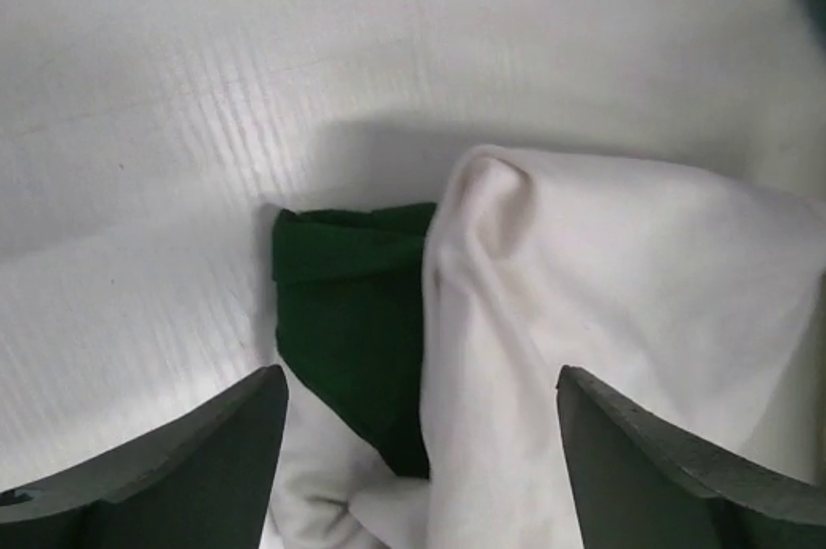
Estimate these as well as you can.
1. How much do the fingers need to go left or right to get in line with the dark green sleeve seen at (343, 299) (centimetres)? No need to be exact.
left by 2 cm
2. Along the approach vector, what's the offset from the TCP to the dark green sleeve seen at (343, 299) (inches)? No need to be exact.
2 in
